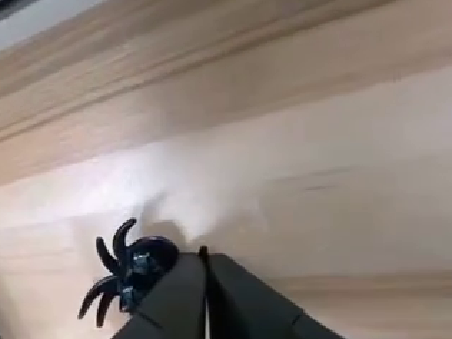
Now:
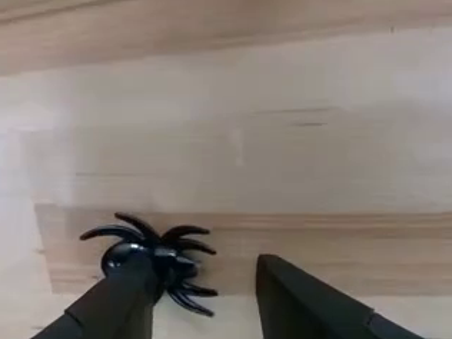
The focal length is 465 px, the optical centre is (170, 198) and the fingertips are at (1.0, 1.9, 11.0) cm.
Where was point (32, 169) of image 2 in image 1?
[82, 248]
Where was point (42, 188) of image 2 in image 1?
[93, 263]
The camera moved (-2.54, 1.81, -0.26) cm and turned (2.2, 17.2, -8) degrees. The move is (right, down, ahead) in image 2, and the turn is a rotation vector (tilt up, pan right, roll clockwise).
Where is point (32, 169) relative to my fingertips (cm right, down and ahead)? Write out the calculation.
Same point in image 1: (82, 248)
Lens distortion: small
With the camera's turn undone = (82, 248) rotated by (-2.2, -17.2, 8) degrees = (-85, 248)
Disparity in x = -85 - 32 = -117 px
Pixels from centre = -85 - 170 = -255 px
Depth = (focal length * move right - pixels from centre * move ahead) / disparity = (465 * (-2.54) - (-255) * (-0.26)) / (-117) = (-1181.1 - 66.3) / (-117) = -1247.4 / (-117) = 10.7 cm
Right of the camera = (x - centre x) * depth / focal length = (32 - 170) * 10.7 / 465 = -3.2 cm
Down from the camera = (y - centre y) * depth / focal length = (169 - 198) * 10.7 / 465 = -0.7 cm
Offset = (right, down, depth) - fingertips = (-3.2, -0.7, 10.7) - (1.0, 1.9, 11.0) = (-4.2, -2.6, -0.3) cm
Would closing now pinch that exact spot? no
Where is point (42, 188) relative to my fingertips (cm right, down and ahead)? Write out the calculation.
Same point in image 1: (93, 263)
Lens distortion: small
With the camera's turn undone = (93, 263) rotated by (-2.2, -17.2, 8) degrees = (-75, 266)
Disparity in x = -75 - 42 = -117 px
Pixels from centre = -75 - 170 = -245 px
Depth = (focal length * move right - pixels from centre * move ahead) / disparity = (465 * (-2.54) - (-245) * (-0.26)) / (-117) = (-1181.1 - 63.7) / (-117) = -1244.8 / (-117) = 10.6 cm
Right of the camera = (x - centre x) * depth / focal length = (42 - 170) * 10.6 / 465 = -2.9 cm
Down from the camera = (y - centre y) * depth / focal length = (188 - 198) * 10.6 / 465 = -0.2 cm
Offset = (right, down, depth) - fingertips = (-2.9, -0.2, 10.6) - (1.0, 1.9, 11.0) = (-3.9, -2.1, -0.4) cm
Would closing now pinch that exact spot? no
